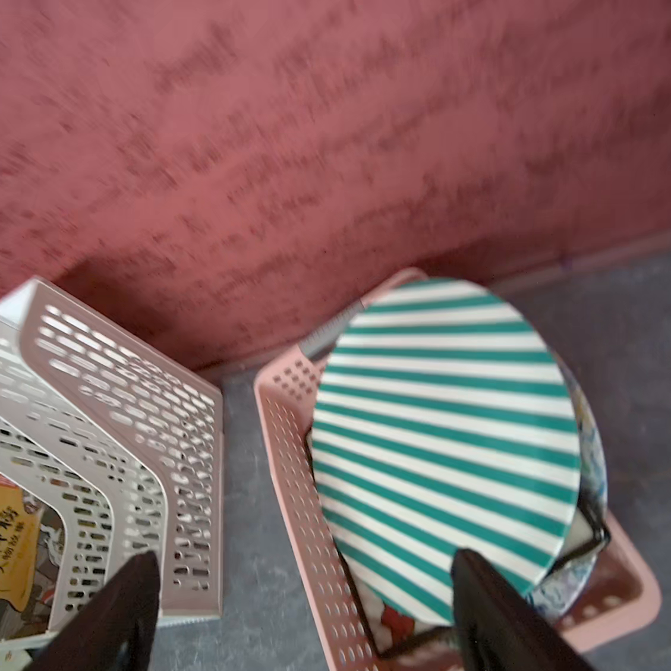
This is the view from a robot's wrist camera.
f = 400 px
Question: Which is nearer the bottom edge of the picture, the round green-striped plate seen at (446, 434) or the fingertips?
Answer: The fingertips are nearer the bottom of the picture than the round green-striped plate seen at (446, 434).

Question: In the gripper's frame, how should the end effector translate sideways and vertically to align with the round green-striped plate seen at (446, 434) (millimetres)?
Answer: Move 117 mm right and 114 mm down.

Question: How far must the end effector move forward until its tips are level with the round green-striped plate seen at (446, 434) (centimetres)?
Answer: 19.9 cm forward.

